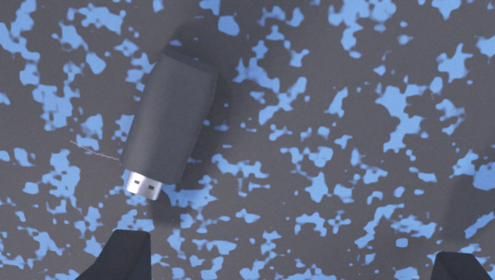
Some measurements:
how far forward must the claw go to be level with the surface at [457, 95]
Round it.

around 1cm

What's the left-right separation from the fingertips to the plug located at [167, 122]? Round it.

left: 3cm

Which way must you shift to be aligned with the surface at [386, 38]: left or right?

right

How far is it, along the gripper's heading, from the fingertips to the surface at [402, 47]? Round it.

around 1cm

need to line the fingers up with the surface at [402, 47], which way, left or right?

right

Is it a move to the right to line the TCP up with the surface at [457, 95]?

yes

